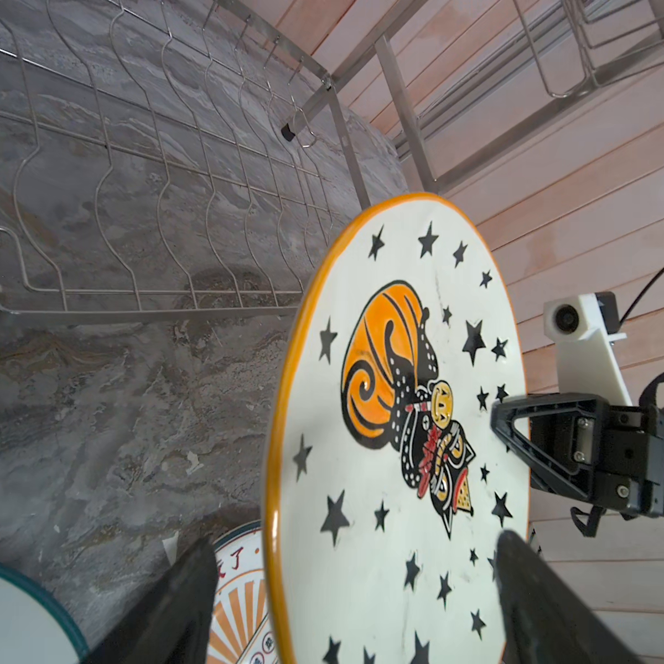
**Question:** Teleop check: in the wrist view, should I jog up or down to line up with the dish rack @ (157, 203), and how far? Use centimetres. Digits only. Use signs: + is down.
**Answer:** -4.7

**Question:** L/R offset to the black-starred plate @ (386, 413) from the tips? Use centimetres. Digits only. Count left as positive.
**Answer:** -1.1

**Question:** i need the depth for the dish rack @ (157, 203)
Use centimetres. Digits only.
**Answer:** 28.0

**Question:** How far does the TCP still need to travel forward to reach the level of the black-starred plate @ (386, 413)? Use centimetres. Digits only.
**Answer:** 5.5

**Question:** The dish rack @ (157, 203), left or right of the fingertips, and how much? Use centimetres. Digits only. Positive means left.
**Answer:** 15.0

